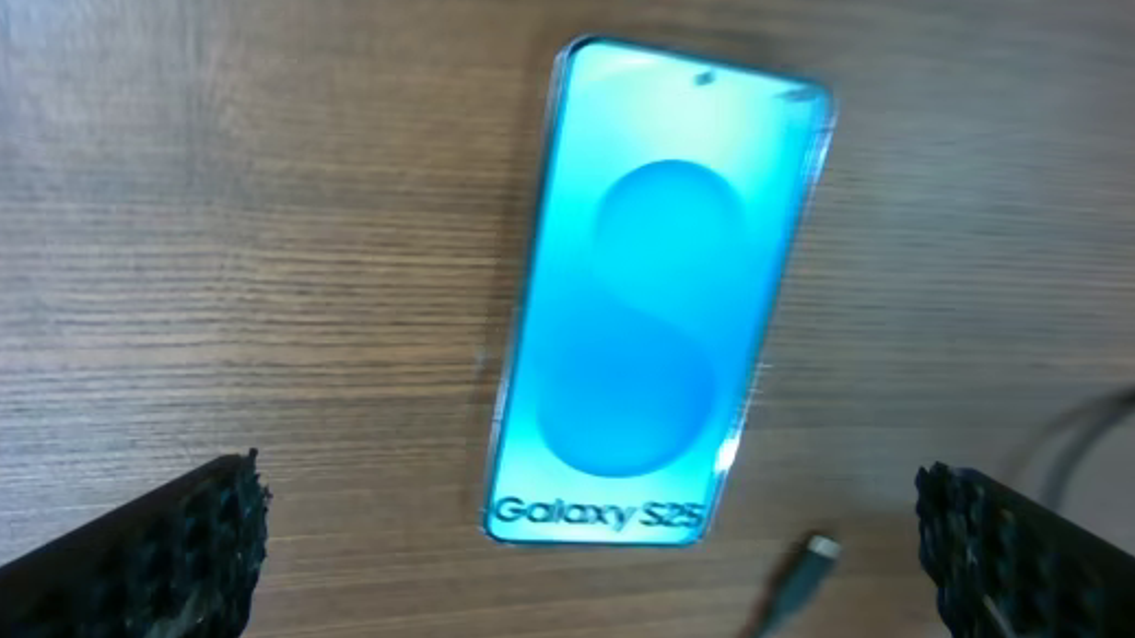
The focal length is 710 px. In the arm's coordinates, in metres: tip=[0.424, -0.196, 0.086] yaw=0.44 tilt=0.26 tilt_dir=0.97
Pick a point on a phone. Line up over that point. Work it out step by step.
Phone: pixel (685, 136)
Where the gripper would land: (521, 265)
Offset right in the picture ≈ 0.041 m
Offset up in the picture ≈ 0.034 m
Picture right, in the arm's axes = (cos(yaw), sin(yaw)) = (cos(0.44), sin(0.44)) = (0.905, 0.426)
Picture up, in the arm's axes = (-sin(yaw), cos(yaw)) = (-0.426, 0.905)
Move = offset right × picture right + offset up × picture up = 0.041 × (0.905, 0.426) + 0.034 × (-0.426, 0.905) = (0.023, 0.048) m
Goal = tip + move = (0.424, -0.196) + (0.023, 0.048) = (0.447, -0.148) m
Length of the move = √(0.023² + 0.048²) = 0.053 m
Lined up already (within 0.02 m)? 0.053 ≥ 0.02, so no
